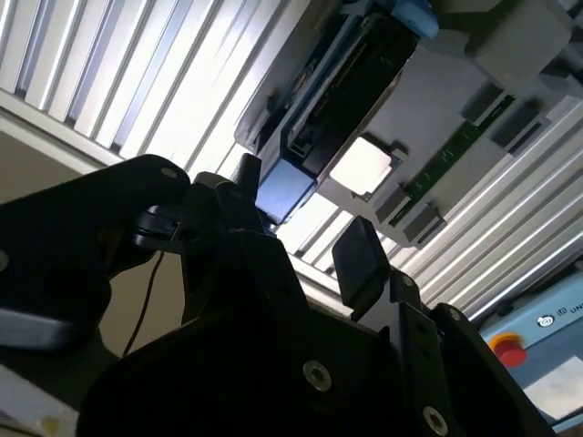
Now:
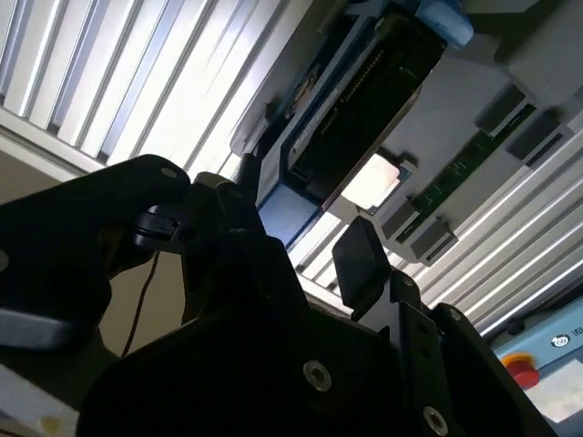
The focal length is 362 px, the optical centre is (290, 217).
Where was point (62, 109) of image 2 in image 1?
[78, 103]
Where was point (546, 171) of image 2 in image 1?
[529, 158]
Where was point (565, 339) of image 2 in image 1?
[550, 319]
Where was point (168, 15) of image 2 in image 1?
[177, 17]
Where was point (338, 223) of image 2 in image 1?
[335, 210]
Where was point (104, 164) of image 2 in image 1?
[116, 154]
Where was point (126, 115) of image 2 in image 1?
[137, 108]
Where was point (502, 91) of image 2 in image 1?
[485, 84]
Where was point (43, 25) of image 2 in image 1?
[63, 26]
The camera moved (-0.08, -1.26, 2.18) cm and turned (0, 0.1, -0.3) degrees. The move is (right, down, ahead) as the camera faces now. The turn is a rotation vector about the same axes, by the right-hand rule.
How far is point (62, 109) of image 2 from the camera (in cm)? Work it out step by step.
Match in image 1: (78, 103)
Lens distortion: small
With the camera's turn undone = (78, 103) rotated by (0, -0.1, 0.3) degrees = (78, 102)
Disparity in x = 78 - 62 = 16 px
Pixels from centre = 78 - 290 = -212 px
Depth = (focal length · move right - pixels from centre · move ahead) / disparity = (362 · (-0.08) - (-212) · 2.18) / 16 = (-28.96 - (-462.16)) / 16 = 433.2 / 16 = 27.1 cm
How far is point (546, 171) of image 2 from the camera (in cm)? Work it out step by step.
Match in image 1: (529, 158)
Lens distortion: small
With the camera's turn undone = (529, 158) rotated by (0, -0.1, 0.3) degrees = (528, 159)
Disparity in x = 528 - 546 = -18 px
Pixels from centre = 528 - 290 = 238 px
Depth = (focal length · move right - pixels from centre · move ahead) / disparity = (362 · (-0.08) - 238 · 2.18) / (-18) = (-28.96 - 518.84) / (-18) = -547.8 / (-18) = 30.4 cm
